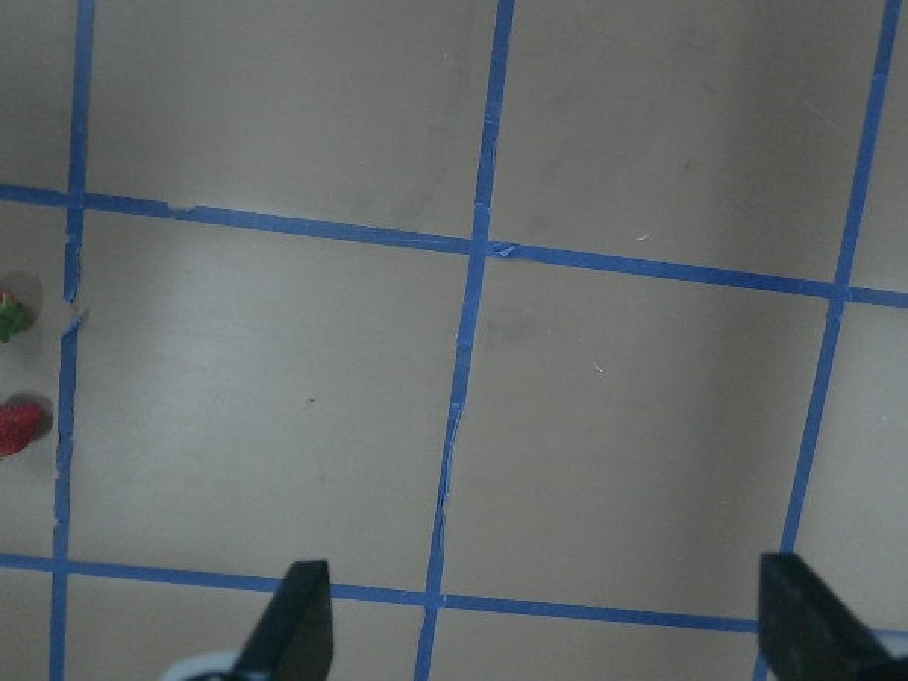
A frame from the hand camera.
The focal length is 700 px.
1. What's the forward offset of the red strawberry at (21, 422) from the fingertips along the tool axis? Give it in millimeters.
258 mm more.
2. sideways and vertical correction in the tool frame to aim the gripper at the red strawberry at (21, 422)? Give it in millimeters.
It's 296 mm to the left and 32 mm down in the gripper's frame.
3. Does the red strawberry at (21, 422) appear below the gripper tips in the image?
No.
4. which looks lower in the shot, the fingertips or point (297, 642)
Point (297, 642) is lower in the shot.
